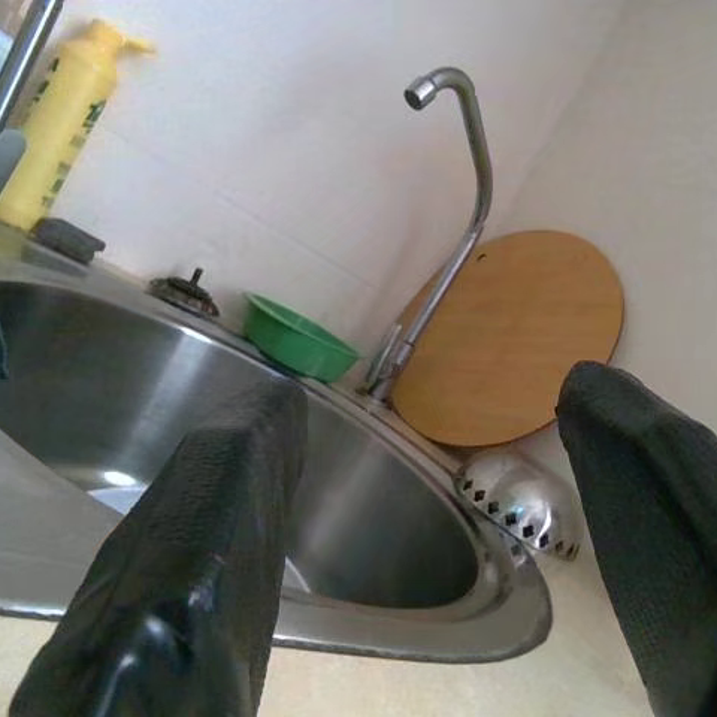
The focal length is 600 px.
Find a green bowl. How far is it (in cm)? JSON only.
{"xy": [284, 335], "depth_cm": 60.1}
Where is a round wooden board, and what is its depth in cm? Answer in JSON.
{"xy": [534, 306], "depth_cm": 67.4}
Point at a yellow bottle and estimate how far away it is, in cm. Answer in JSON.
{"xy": [72, 96], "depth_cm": 49.7}
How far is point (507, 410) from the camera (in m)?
0.62
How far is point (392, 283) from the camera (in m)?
0.78
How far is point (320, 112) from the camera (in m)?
0.66
